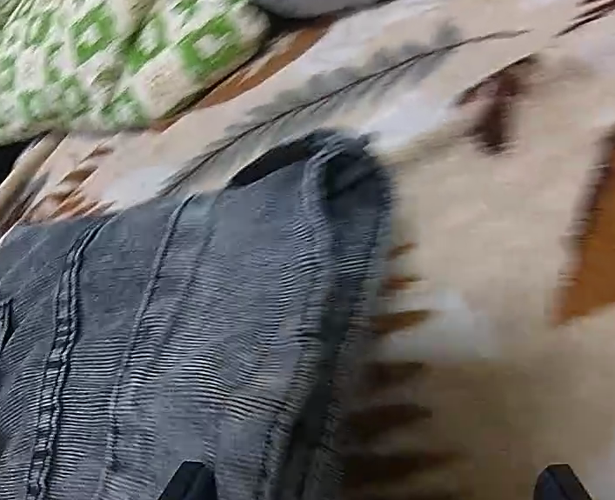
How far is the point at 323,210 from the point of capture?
0.148 m

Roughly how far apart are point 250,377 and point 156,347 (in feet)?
0.121

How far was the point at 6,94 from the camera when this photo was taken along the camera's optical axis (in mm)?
461

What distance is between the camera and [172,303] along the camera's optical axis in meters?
0.153

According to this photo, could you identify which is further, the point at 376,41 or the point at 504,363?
the point at 376,41

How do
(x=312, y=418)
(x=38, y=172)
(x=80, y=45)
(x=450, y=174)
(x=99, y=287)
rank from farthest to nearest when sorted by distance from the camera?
(x=38, y=172)
(x=80, y=45)
(x=450, y=174)
(x=99, y=287)
(x=312, y=418)

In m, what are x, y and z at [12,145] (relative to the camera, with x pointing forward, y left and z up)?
(0.561, 0.352, 0.133)

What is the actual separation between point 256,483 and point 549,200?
0.131m

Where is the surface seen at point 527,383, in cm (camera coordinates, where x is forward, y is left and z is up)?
(13.6, -6.1, -3.6)

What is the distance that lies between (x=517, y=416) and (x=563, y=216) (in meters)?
0.070

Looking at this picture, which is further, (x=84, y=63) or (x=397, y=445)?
(x=84, y=63)

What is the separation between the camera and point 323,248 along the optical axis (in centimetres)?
14.0

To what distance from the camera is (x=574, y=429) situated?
0.120m

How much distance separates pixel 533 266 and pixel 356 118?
0.424 feet

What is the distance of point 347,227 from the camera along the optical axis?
0.148 metres

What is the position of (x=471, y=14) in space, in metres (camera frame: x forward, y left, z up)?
(0.268, -0.086, 0.134)

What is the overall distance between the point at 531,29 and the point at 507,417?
193 mm

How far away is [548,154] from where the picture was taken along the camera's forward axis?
0.589ft

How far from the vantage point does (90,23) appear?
0.369 m

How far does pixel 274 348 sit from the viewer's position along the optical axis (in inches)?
4.99

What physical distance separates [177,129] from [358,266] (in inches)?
10.79

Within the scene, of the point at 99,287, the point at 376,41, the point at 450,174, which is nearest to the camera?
the point at 99,287

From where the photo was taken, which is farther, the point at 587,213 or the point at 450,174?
the point at 450,174
